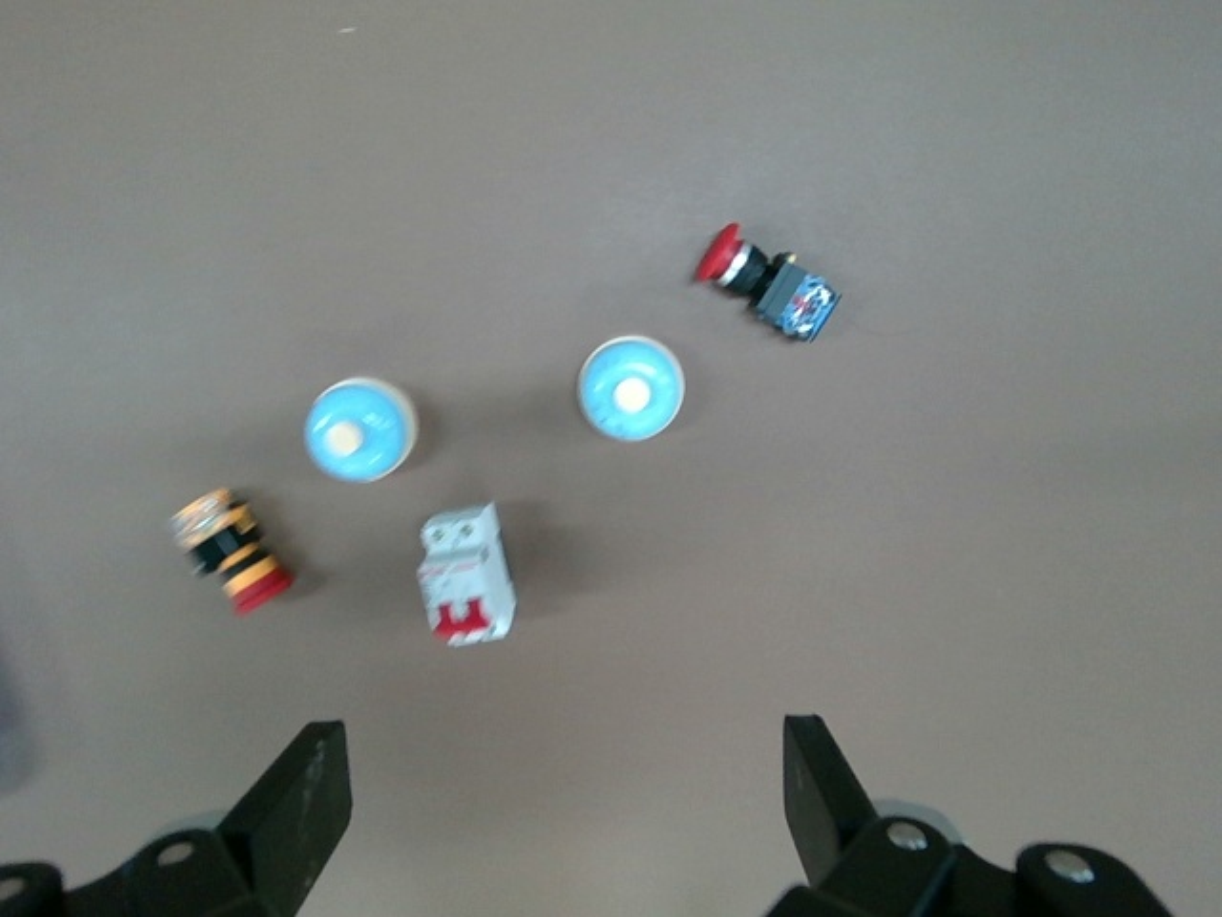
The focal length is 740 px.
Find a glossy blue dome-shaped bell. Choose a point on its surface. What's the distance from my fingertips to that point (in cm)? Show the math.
Where the fingertips would meet: at (566, 730), depth ≈ 16.4 cm
Glossy blue dome-shaped bell: at (363, 425), depth ≈ 43.3 cm
Forward = object depth − fingertip depth = 43.3 − 16.4 = 26.9 cm
Right of the fingertips ≈ -13.7 cm
Down from the fingertips ≈ -8.1 cm
Distance = √(forward² + right² + down²) = √(26.9² + (-13.7)² + (-8.1)²) = 31.3 cm
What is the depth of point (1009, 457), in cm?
47.0
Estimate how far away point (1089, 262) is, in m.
0.444
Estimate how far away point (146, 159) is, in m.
0.436
